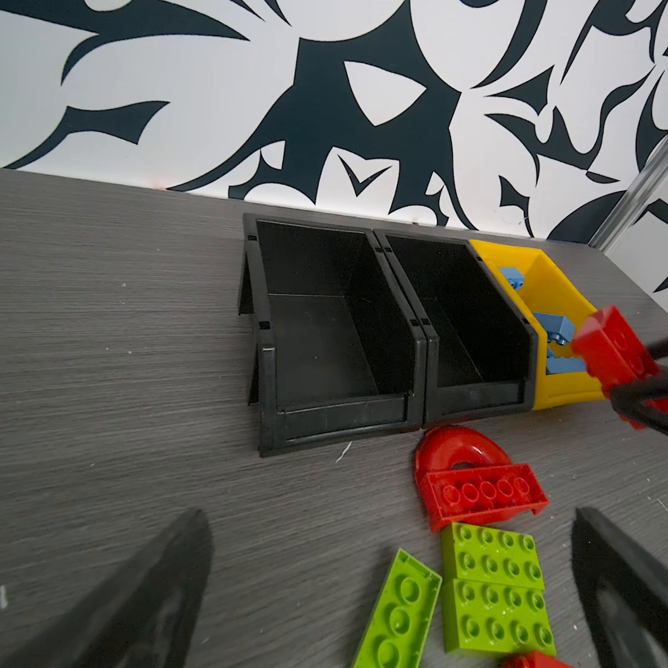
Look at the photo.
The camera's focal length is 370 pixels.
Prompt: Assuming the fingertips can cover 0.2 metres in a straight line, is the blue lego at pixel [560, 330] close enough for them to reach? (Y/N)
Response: N

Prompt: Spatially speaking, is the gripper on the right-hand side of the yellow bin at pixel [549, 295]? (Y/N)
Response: N

